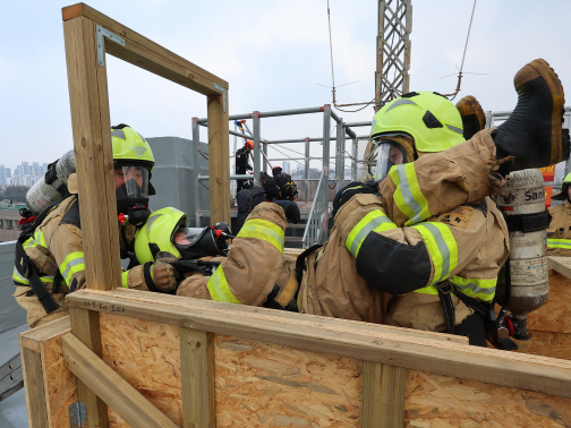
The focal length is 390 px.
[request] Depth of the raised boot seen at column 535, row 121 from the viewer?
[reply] It's about 113.5 cm away.
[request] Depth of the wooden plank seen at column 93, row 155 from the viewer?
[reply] It's about 128.2 cm away.
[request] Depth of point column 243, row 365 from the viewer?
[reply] It's about 112.3 cm away.
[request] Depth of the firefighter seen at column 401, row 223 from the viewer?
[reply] It's about 123.8 cm away.
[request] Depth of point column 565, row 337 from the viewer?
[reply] It's about 171.5 cm away.
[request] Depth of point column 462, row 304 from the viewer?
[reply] It's about 125.4 cm away.
